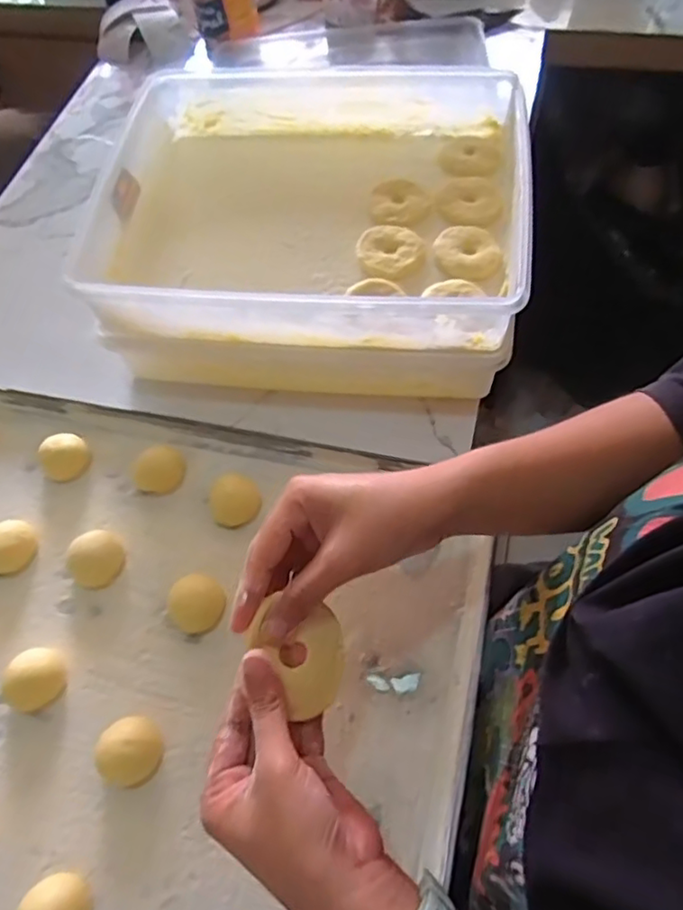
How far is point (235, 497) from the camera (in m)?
0.488
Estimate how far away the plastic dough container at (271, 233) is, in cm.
56.6
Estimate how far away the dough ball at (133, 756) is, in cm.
41.7
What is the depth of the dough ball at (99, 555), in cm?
48.7
